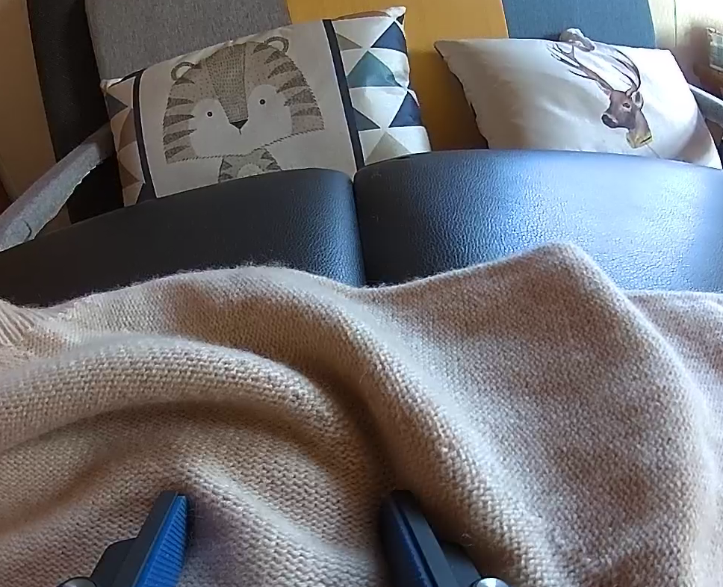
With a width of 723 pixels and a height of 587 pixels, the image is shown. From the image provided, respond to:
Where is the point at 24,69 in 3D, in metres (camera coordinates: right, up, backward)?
(-0.824, 0.645, -0.862)

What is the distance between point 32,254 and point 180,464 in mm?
306

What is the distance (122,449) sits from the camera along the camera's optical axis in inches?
4.52

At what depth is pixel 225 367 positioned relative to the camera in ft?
0.40

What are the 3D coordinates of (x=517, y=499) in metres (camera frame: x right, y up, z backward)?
(0.042, -0.050, -0.104)

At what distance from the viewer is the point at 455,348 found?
155mm

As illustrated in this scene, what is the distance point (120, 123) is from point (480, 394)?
30.15 inches

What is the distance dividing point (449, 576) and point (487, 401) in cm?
6.7

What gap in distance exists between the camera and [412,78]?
735mm

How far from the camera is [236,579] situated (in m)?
0.09

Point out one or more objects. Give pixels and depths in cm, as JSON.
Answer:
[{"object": "beige knit sweater", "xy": [296, 395], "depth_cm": 12.1}, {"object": "deer cushion", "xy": [579, 89], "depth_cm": 64.2}, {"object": "dark roll", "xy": [57, 44], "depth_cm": 71.8}, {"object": "tiger cushion", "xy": [252, 104], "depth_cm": 66.1}]

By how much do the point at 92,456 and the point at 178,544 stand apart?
4.5 centimetres

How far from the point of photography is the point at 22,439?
108 millimetres

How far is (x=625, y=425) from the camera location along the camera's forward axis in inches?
4.61

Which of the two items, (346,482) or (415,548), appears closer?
(415,548)

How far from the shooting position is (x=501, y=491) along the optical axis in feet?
0.33

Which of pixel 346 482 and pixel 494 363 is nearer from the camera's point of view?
pixel 346 482

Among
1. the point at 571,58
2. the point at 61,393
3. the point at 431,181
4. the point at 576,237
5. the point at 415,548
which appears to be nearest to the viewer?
the point at 415,548
